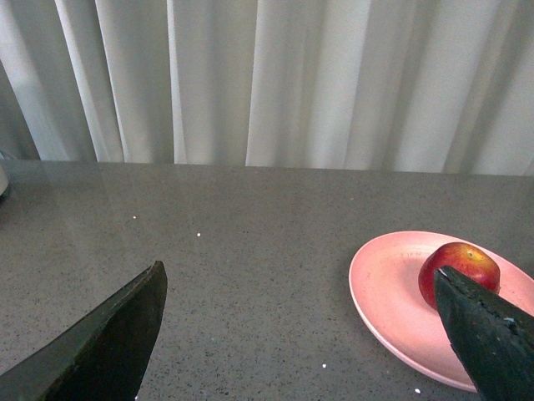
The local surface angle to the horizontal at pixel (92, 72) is 83 degrees.
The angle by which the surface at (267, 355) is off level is 0 degrees.
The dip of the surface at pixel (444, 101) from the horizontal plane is 88 degrees.
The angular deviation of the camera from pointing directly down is 59 degrees.
